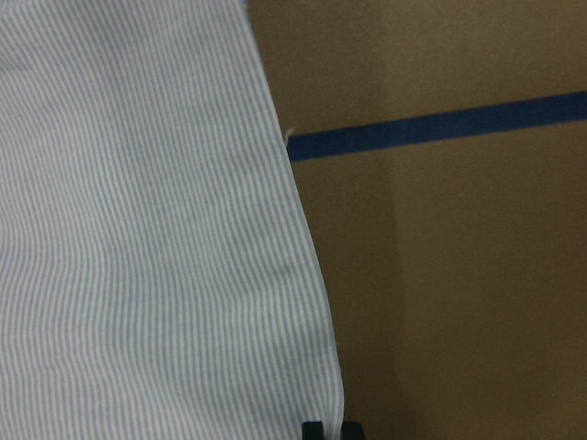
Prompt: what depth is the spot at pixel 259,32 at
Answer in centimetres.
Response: That's 16.5cm.

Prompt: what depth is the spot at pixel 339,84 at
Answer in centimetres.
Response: That's 16.2cm.

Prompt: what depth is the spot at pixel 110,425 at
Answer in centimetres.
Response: That's 17.0cm.

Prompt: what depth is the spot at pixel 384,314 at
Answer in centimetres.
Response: That's 16.6cm.

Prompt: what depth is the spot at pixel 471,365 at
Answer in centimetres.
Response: That's 16.2cm.

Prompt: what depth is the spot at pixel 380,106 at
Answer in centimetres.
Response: That's 16.0cm.

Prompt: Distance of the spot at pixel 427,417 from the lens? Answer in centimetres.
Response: It's 16.6cm away.

